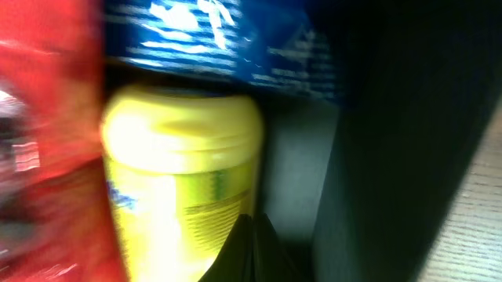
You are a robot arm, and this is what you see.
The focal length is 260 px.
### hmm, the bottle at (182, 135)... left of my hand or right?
left

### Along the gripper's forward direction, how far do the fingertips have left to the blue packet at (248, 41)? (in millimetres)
16

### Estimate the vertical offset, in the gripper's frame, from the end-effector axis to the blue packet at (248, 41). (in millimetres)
66 up

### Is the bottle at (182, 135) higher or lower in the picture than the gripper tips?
higher

